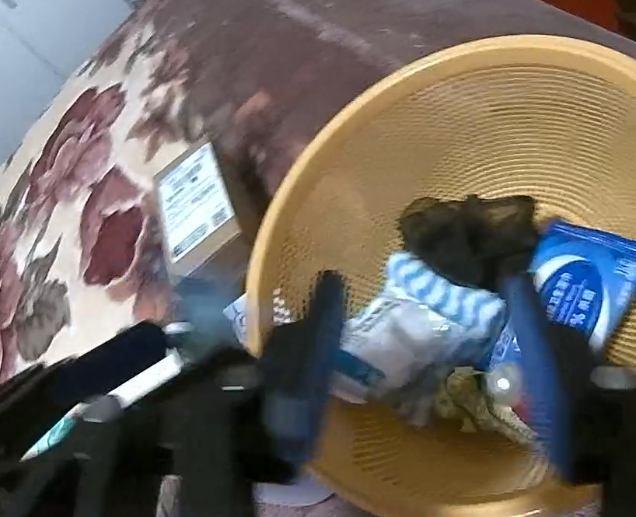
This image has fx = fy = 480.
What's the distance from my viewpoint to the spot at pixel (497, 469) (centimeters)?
~22.2 centimeters.

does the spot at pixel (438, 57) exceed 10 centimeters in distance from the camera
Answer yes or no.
Yes.

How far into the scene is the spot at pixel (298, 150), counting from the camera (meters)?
~0.498 meters.

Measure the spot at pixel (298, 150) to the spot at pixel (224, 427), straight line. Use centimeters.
~44.5 centimeters.

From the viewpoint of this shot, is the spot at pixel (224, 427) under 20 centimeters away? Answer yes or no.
Yes.

